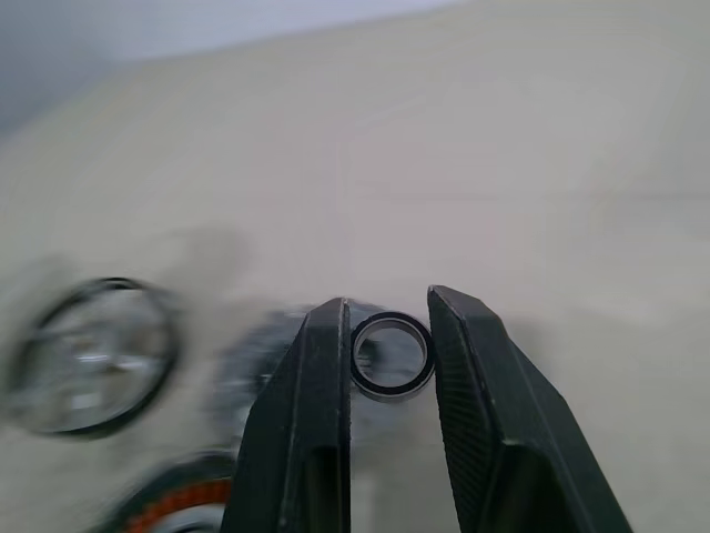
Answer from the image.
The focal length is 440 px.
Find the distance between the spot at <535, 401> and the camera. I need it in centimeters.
approx. 6.3 cm

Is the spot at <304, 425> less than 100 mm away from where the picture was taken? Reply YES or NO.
YES

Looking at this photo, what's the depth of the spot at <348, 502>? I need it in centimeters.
approx. 6.7 cm

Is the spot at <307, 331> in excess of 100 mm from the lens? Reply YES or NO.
NO

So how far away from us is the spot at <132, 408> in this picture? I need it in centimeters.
approx. 22.0 cm

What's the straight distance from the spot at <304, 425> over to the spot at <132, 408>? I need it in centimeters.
approx. 19.4 cm

